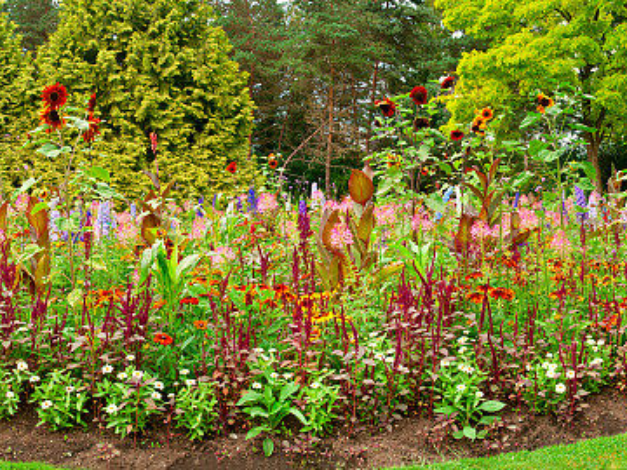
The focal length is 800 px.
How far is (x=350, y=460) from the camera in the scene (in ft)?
9.82

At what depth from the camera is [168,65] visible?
40.5 feet

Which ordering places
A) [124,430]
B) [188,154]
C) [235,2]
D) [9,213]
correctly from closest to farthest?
[124,430]
[9,213]
[188,154]
[235,2]

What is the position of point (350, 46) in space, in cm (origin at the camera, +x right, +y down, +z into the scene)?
(98, -478, 2036)

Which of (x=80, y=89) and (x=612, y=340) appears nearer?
(x=612, y=340)

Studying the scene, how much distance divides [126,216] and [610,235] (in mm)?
3191

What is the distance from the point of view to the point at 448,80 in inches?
187

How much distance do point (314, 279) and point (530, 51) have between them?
11617 millimetres

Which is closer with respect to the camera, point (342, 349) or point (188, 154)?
point (342, 349)

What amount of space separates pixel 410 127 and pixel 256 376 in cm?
253

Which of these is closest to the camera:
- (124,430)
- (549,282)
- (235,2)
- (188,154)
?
(124,430)

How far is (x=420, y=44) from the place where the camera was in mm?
21570

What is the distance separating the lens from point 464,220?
4.36 meters

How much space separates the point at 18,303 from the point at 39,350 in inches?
24.6

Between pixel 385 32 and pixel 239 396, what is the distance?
18.8 m

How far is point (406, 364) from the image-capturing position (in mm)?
3314

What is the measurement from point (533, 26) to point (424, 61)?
4.91 metres

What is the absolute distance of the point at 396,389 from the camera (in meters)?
3.24

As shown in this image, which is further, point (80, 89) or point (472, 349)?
point (80, 89)

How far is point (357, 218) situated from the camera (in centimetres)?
416

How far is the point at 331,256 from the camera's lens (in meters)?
3.91

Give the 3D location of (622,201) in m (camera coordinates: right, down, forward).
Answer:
(2.60, -0.29, 6.48)

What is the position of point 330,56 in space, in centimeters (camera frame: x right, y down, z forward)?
(46, -456, 2064)
